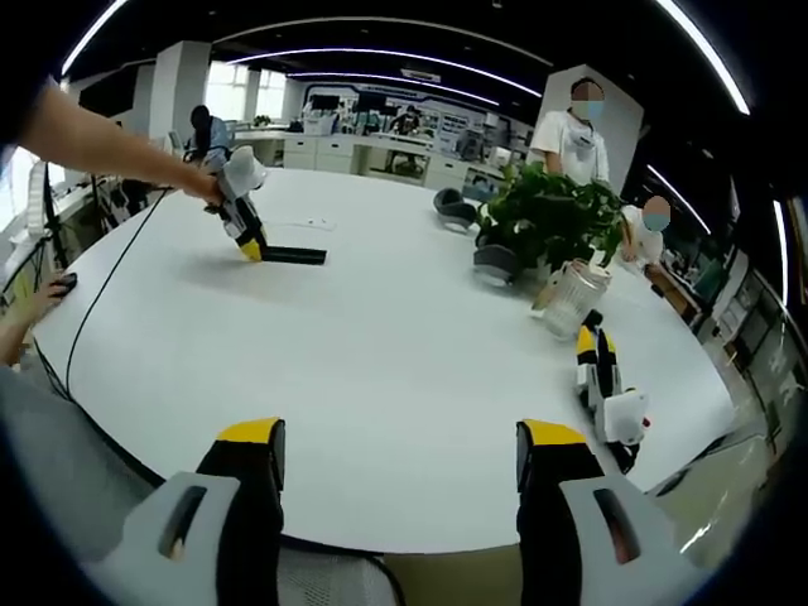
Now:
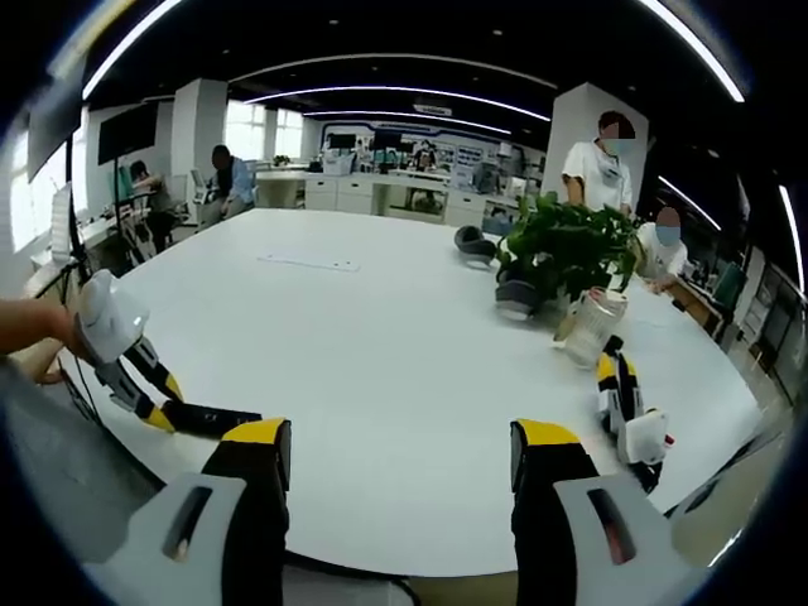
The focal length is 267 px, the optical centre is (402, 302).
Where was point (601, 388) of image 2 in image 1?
[580, 361]
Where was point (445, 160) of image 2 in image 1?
[429, 126]
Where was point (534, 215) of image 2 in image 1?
[518, 181]
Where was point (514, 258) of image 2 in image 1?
[495, 223]
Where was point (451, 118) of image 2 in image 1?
[439, 84]
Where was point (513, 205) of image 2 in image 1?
[495, 174]
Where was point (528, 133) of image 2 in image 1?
[517, 106]
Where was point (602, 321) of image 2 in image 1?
[583, 294]
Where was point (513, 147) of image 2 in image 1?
[499, 118]
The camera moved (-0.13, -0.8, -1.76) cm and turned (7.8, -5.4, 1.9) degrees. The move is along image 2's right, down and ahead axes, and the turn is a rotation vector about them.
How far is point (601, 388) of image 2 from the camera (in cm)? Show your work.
In image 1: (580, 361)
Lens distortion: too large to triangulate
Depth by eye ≈ 30.5 cm
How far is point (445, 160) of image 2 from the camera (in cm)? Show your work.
In image 1: (429, 126)
Lens distortion: too large to triangulate
Depth by eye ≈ 477.8 cm
